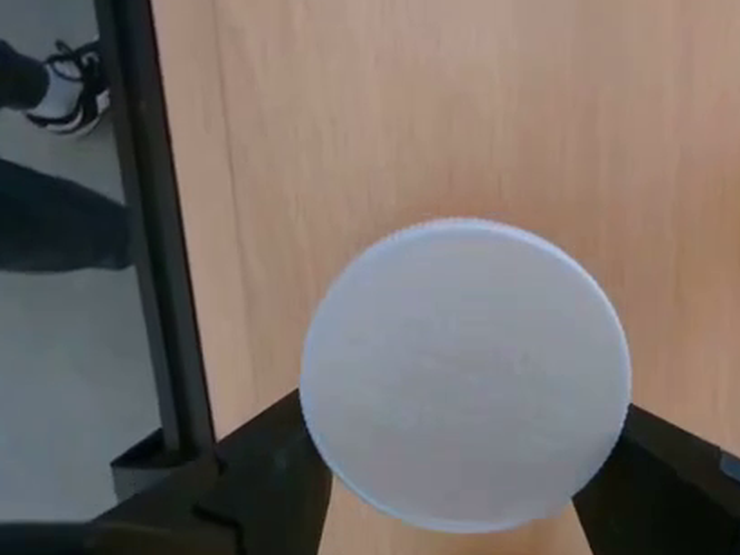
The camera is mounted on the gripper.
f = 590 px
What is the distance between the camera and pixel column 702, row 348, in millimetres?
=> about 137 millimetres
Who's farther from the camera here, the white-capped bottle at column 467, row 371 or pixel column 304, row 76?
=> pixel column 304, row 76
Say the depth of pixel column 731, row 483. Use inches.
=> about 2.5 inches
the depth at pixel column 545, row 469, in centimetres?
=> about 7.6 centimetres
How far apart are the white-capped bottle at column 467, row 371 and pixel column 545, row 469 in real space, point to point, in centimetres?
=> about 1.7 centimetres
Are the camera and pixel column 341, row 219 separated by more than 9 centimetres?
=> yes
